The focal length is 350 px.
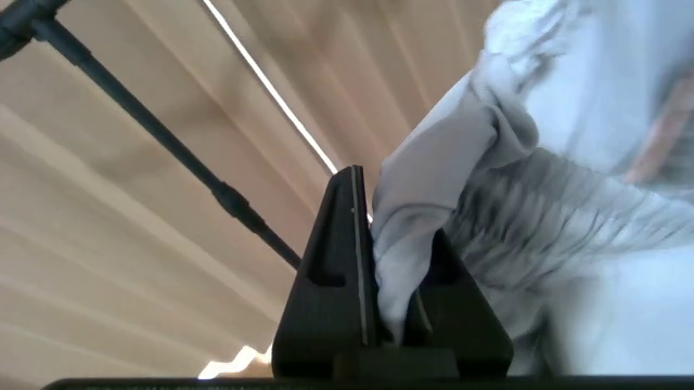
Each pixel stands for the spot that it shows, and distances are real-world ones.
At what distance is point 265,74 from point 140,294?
61.9cm

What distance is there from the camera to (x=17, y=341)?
2.794 feet

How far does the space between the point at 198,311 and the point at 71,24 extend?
2.287 feet

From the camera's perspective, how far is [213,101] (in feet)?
1.93

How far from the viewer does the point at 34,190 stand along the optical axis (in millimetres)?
609

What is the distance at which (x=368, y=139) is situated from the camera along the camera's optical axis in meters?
0.71

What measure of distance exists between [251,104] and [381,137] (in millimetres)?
265

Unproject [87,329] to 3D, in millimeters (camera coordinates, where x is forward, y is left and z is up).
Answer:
(873, 647, -339)

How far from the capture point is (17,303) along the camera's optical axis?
0.78 metres

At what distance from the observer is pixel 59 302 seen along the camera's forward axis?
79.9 cm

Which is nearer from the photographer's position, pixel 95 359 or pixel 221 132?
pixel 221 132

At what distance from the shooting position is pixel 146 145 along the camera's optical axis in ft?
1.97

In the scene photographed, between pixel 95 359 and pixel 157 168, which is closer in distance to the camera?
pixel 157 168

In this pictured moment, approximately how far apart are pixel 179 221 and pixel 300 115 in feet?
1.12

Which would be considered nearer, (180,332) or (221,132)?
(221,132)

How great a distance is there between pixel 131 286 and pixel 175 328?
0.20m

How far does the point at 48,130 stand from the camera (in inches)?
21.57

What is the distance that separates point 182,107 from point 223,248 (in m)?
0.34

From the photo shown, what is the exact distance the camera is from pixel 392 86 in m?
0.64

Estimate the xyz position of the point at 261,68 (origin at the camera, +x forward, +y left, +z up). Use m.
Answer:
(0.559, 0.132, 0.202)

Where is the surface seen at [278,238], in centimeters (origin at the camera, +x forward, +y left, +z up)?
(52.8, 10.0, -6.5)
